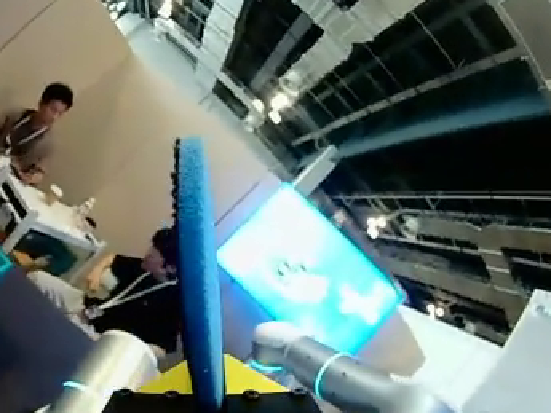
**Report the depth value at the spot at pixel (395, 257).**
259.0 inches

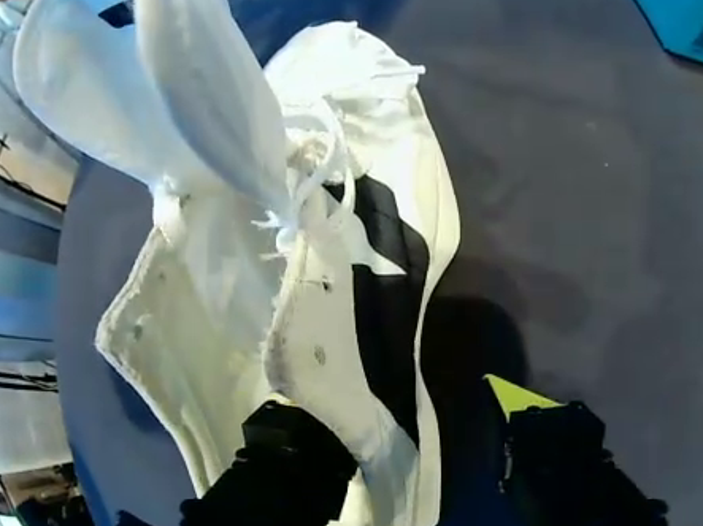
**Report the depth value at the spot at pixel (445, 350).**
6.2 inches

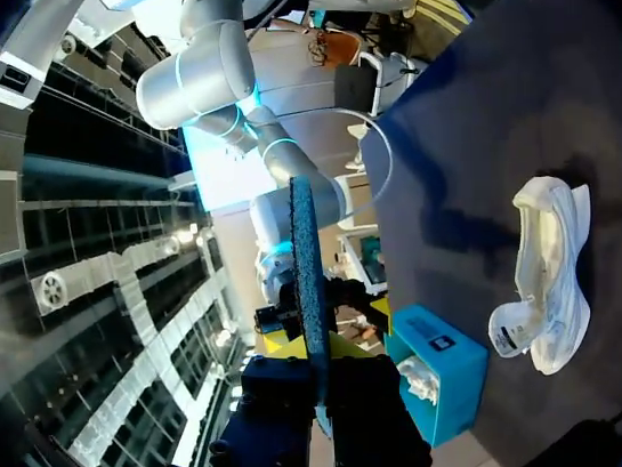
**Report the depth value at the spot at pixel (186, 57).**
9.3 inches

